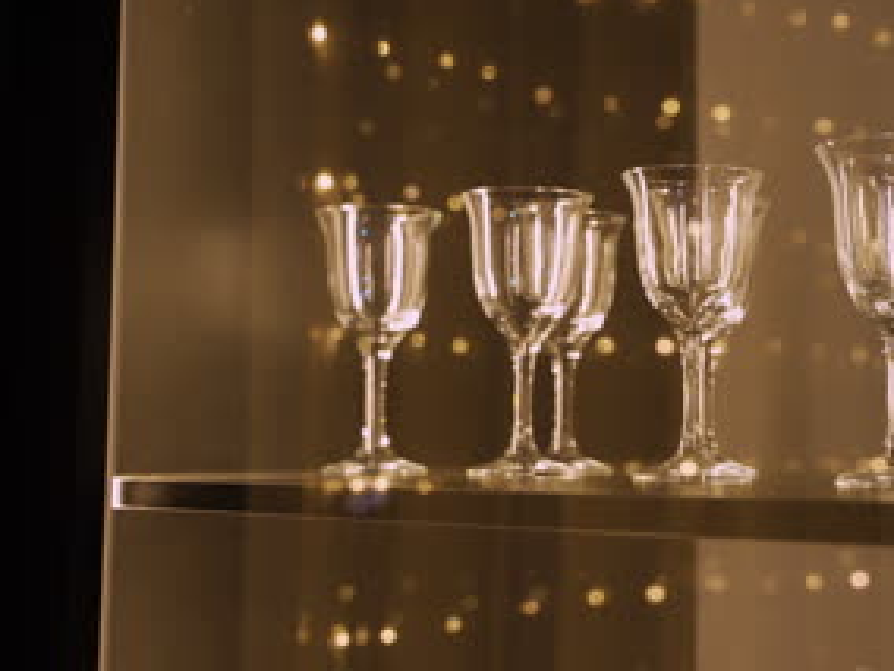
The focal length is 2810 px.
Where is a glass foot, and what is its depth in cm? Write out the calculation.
Pixel: (697, 470)
Opposite edges: (631, 477), (757, 470)
Size in pixels = √((757 − 631)² + (477 − 470)²) = 126 px
Actual size ≈ 5.6 cm
Distance = focal length × actual size / size in pixels = 2810 × 5.6 / 126 = 124.9 cm
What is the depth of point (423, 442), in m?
1.414
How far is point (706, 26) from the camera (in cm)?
142.9
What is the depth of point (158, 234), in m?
1.382
